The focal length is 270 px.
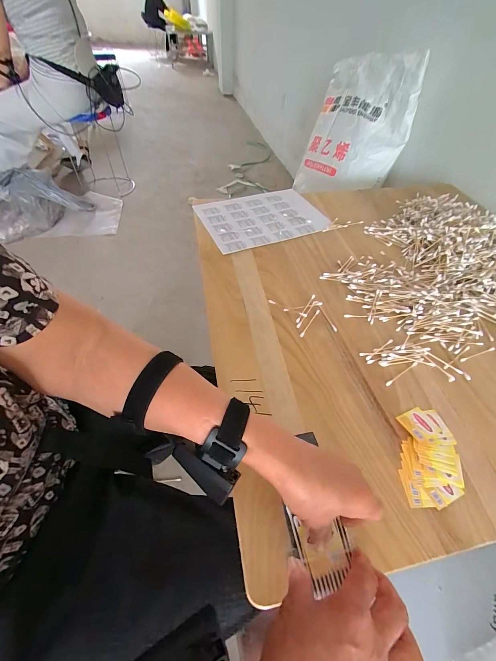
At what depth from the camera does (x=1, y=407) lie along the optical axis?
18.3 cm

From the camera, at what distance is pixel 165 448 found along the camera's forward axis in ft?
1.200

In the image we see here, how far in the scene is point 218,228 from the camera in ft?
2.082

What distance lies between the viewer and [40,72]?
1.205 metres

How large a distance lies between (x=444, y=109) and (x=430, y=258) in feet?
1.802

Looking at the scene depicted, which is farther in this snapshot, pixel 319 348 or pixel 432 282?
pixel 432 282

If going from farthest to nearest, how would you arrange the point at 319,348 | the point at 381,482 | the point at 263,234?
the point at 263,234 > the point at 319,348 > the point at 381,482

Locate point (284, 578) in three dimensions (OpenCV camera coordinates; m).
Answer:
(0.035, 0.240, 0.264)

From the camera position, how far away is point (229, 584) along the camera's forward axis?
0.274 meters

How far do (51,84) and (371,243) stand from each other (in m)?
1.629

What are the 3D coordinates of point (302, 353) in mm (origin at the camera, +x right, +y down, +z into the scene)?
(87, 36, 432)

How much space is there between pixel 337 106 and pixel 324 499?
1174 mm

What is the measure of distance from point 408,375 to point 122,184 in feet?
7.094

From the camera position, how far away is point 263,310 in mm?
485

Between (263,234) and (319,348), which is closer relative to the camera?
(319,348)

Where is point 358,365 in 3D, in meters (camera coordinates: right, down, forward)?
(0.169, 0.054, 0.418)

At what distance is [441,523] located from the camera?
298mm

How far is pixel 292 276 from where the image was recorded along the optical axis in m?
0.538

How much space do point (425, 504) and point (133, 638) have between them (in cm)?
31.8

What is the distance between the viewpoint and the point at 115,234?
4.900 feet

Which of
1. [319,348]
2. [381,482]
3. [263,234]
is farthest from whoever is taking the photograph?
[263,234]

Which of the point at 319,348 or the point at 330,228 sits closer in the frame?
the point at 319,348

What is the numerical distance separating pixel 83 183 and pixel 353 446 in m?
2.365
